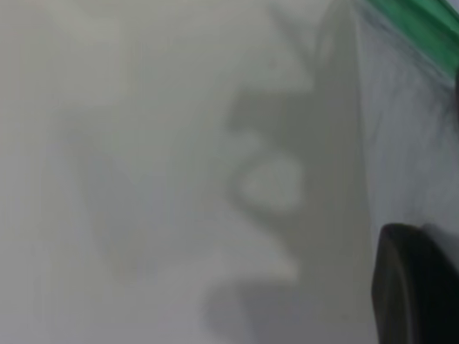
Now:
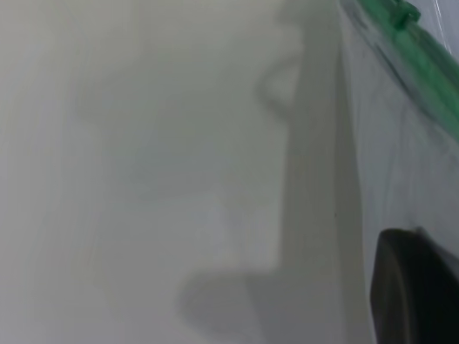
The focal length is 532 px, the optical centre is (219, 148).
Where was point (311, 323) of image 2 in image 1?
out of view
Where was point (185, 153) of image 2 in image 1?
[171, 259]
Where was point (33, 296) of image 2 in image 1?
out of view
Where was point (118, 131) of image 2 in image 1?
[95, 242]
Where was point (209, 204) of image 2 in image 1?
[204, 315]
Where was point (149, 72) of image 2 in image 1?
[123, 171]
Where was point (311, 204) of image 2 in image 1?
[318, 302]
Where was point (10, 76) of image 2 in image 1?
out of view
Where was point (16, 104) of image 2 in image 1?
out of view
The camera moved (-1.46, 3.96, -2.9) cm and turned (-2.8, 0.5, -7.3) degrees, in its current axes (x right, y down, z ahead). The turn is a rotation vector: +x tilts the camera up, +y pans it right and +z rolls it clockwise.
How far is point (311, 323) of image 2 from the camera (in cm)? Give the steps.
Same point in image 1: out of view, so can't triangulate
Estimated depth ≈ 28.7 cm
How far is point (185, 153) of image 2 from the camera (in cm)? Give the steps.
Same point in image 1: (171, 259)
Lens distortion: small
With the camera's turn undone = (171, 259) rotated by (2.8, -0.5, 7.3) degrees = (155, 225)
Parallax in y = 225 - 153 = 72 px
Pixels from centre = 225 - 148 = 77 px
Depth = (focal length · move down - pixels from centre · move ahead) / parallax = (532 · 3.96 - 77 · (-2.9)) / 72 = (2106.72 - (-223.3)) / 72 = 2330.02 / 72 = 32.4 cm
